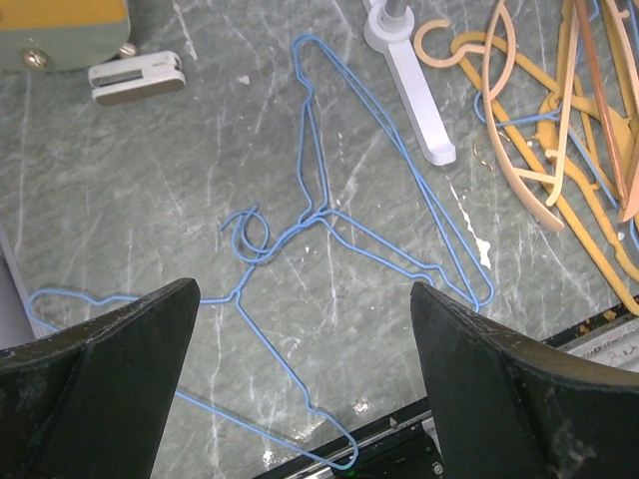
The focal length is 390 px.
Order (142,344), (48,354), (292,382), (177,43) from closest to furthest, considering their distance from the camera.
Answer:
(48,354) → (142,344) → (292,382) → (177,43)

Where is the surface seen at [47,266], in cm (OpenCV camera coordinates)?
(-31.1, 2.8, 44.4)

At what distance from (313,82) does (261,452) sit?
0.440 metres

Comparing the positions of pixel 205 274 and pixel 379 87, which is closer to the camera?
pixel 205 274

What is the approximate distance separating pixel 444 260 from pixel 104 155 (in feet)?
1.391

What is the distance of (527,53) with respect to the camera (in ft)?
1.644

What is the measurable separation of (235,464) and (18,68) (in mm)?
507

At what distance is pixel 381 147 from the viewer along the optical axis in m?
0.478

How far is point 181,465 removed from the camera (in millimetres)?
429

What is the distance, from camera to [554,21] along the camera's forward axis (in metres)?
0.508

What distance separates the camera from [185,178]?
0.463 meters

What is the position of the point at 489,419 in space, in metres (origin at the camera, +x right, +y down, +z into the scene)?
(0.039, 0.040, 0.088)

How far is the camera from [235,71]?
479mm

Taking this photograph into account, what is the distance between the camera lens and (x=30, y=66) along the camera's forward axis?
0.411 m

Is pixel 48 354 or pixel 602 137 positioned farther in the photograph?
pixel 602 137

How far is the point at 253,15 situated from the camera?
0.488m

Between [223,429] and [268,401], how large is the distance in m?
0.058

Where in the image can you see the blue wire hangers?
(320, 215)
